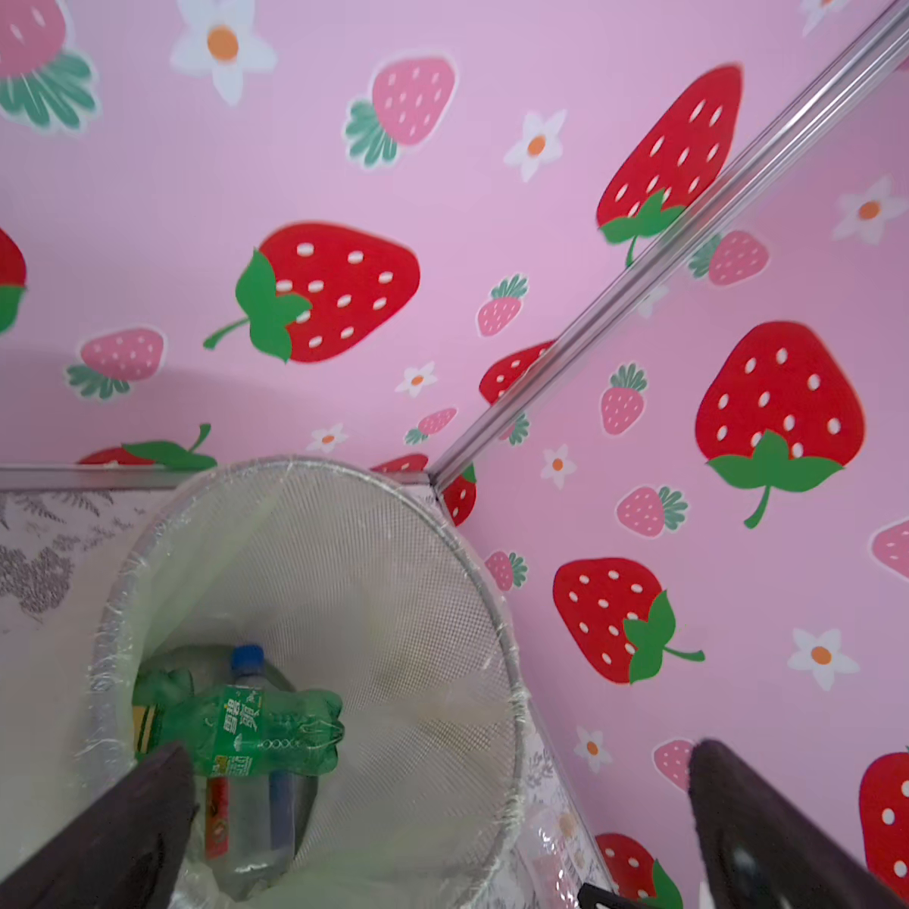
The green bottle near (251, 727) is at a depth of 36.1 centimetres.
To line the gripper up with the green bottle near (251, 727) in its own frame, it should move 14.0 centimetres to the left and 22.6 centimetres down.
